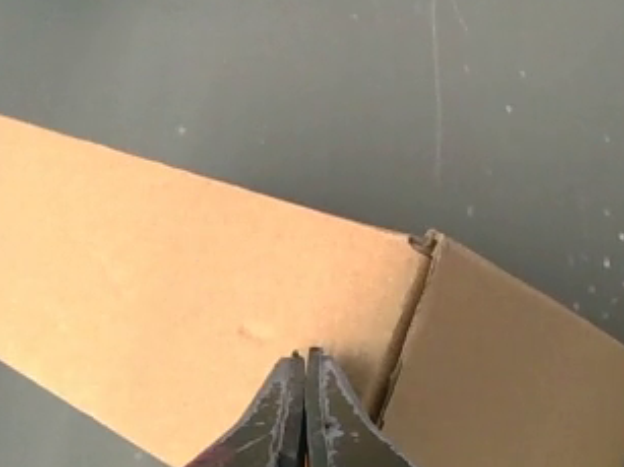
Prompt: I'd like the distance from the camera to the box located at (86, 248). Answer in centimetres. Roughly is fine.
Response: 20 centimeters

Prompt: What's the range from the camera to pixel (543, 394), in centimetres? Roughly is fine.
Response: 21 centimeters

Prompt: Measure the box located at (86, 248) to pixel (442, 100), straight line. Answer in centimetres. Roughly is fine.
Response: 22 centimeters

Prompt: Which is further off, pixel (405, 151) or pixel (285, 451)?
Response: pixel (405, 151)

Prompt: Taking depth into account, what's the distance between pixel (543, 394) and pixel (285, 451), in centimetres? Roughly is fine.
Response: 12 centimeters

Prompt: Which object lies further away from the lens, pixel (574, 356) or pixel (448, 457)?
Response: pixel (574, 356)

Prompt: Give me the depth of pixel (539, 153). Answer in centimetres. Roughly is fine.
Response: 33 centimeters

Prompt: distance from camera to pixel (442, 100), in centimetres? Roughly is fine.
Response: 37 centimeters

